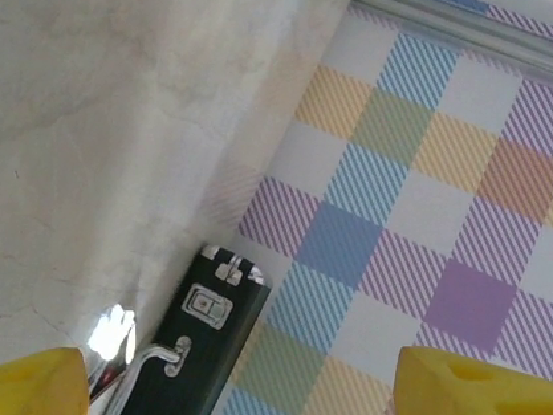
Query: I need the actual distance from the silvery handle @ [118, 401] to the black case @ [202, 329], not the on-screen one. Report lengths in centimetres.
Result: 8.9 centimetres
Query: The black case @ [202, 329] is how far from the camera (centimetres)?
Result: 45.8 centimetres
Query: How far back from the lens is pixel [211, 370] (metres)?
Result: 0.452 metres
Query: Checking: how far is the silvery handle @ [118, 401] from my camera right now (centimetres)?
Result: 42.5 centimetres
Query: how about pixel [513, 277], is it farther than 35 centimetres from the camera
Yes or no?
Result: yes
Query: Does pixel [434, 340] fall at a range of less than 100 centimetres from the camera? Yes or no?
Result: yes
